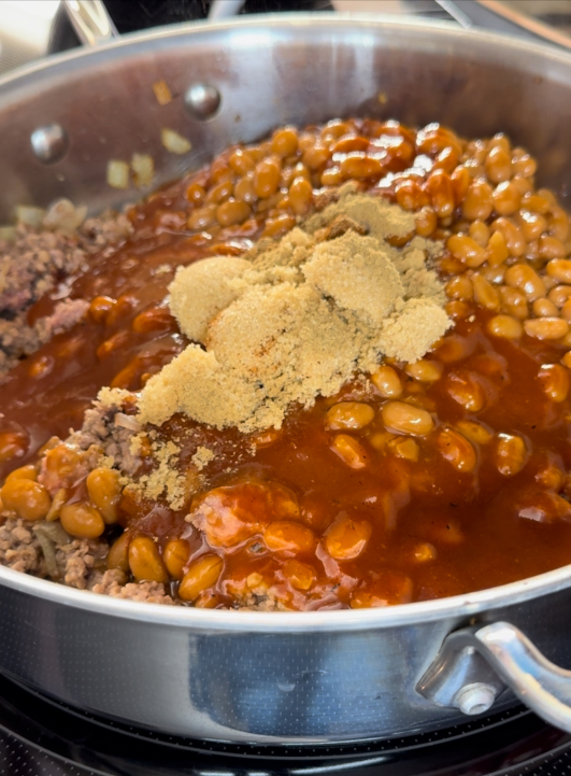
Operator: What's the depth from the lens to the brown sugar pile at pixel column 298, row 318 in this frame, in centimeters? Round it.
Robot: 26 centimeters
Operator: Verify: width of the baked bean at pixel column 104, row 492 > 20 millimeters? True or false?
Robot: False
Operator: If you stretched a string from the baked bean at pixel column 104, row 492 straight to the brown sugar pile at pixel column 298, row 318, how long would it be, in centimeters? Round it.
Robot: 7 centimeters
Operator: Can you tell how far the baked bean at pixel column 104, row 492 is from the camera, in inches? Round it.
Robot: 10 inches
